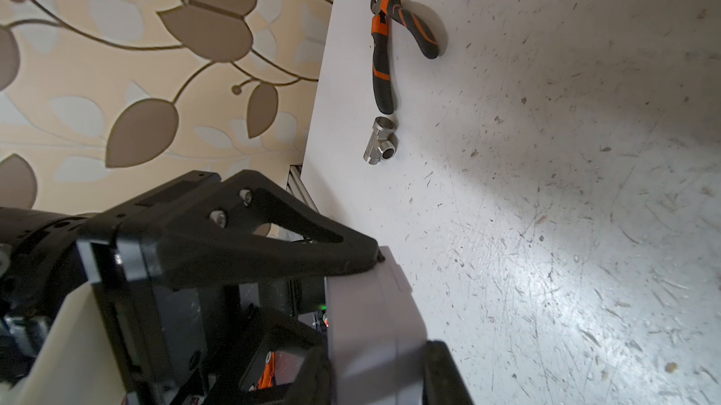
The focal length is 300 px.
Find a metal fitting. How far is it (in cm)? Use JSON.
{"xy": [381, 147], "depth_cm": 33.5}
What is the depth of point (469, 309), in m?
0.252
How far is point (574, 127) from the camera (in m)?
0.186
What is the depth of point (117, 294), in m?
0.113
